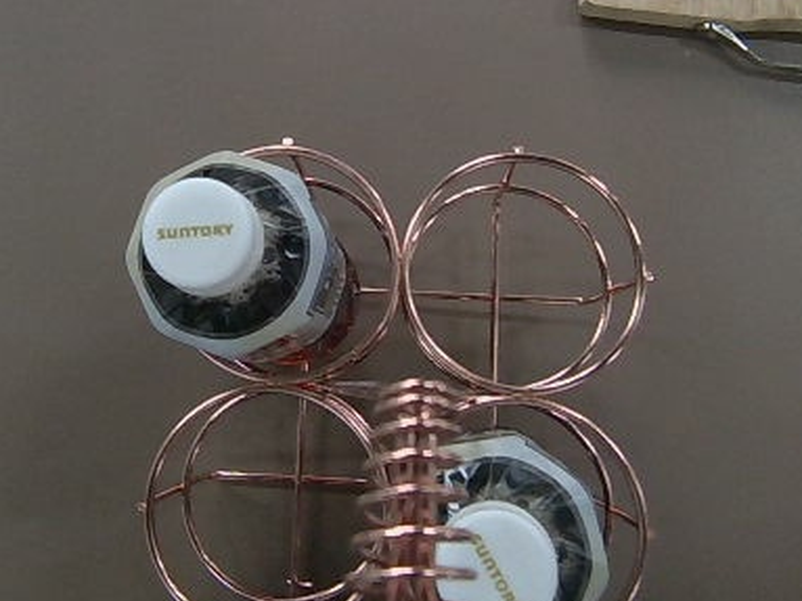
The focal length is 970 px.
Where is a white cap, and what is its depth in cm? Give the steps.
Location: (202, 235)
Opposite edges: (151, 201), (254, 270)
Size in the image = √((254 - 151)² + (270 - 201)²) = 124 px
Physical size ≈ 4.0 cm
Depth = focal length · physical size / size in the image = 970 · 4.0 / 124 = 31.3 cm
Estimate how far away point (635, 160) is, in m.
0.493
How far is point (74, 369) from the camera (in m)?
0.467
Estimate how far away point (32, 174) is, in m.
0.486
